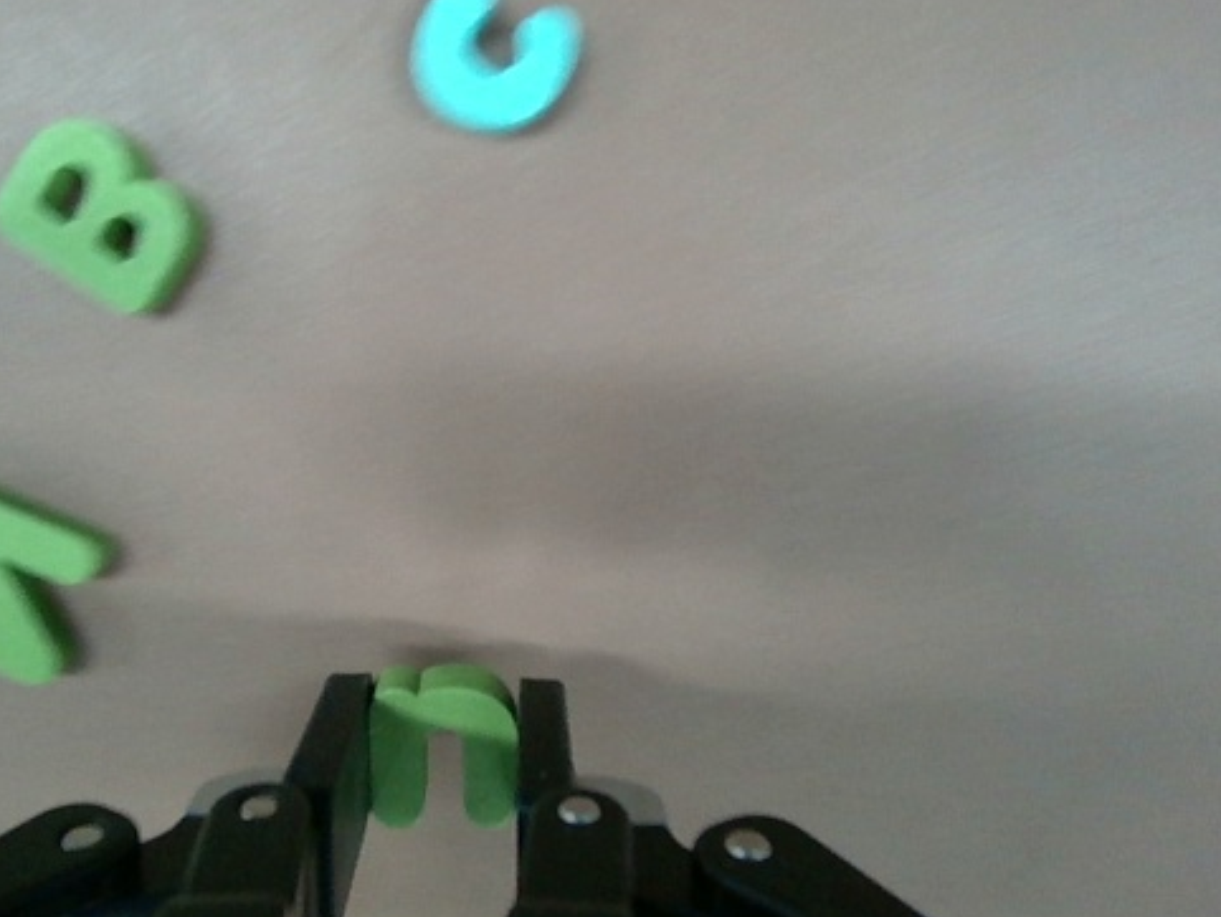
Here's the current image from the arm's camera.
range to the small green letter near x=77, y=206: 17 centimeters
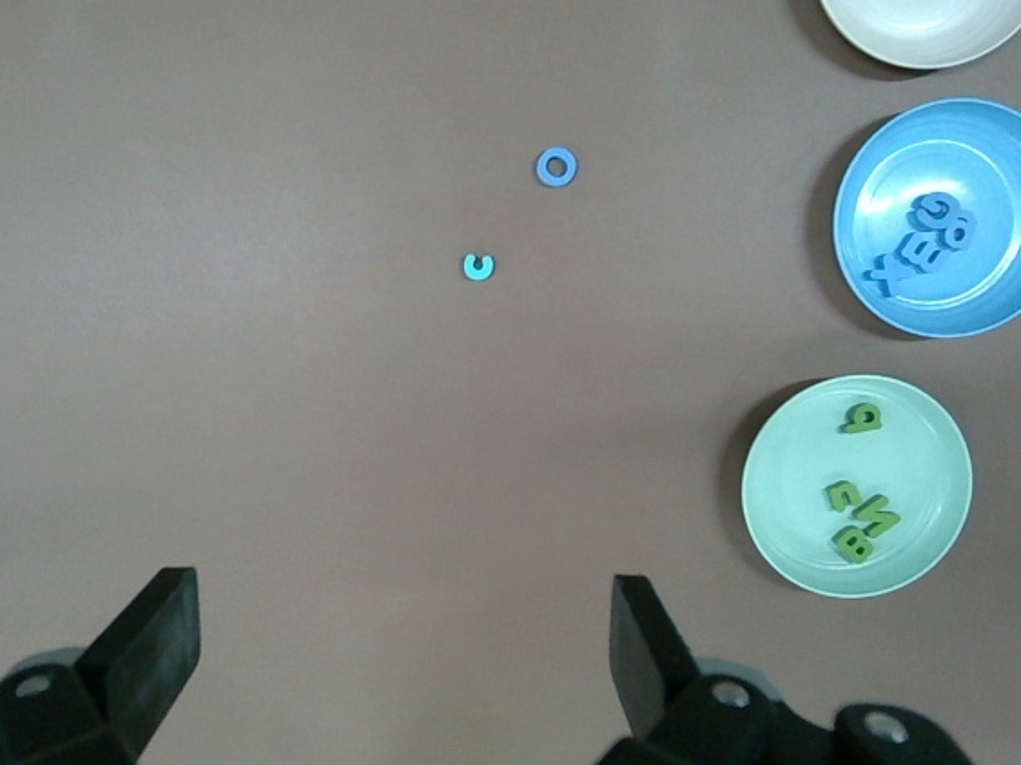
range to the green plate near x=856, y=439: 62 centimeters
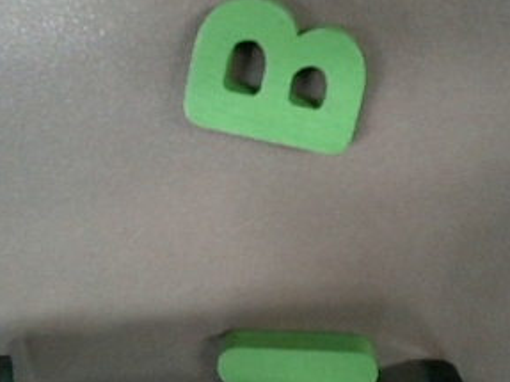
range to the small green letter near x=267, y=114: 12 centimeters
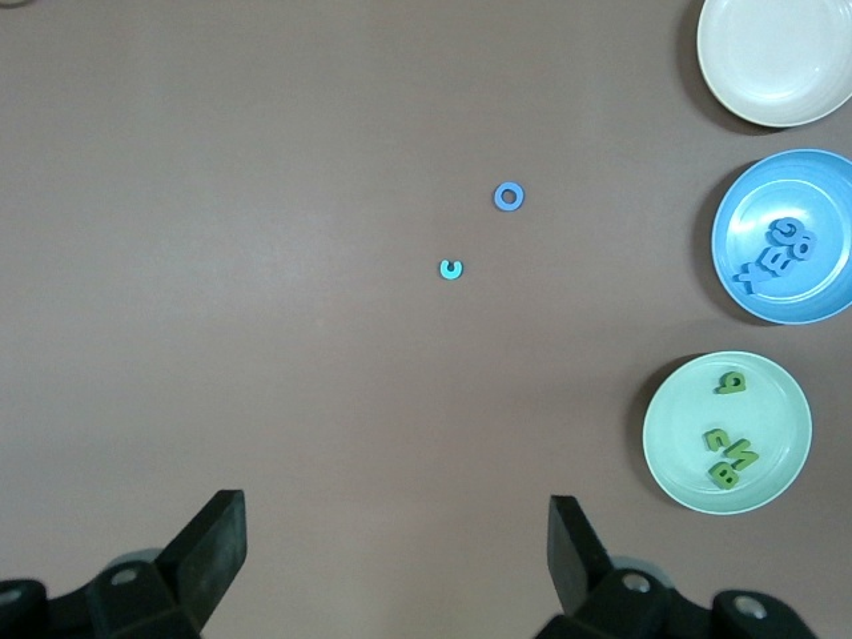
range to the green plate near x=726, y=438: 62 centimeters
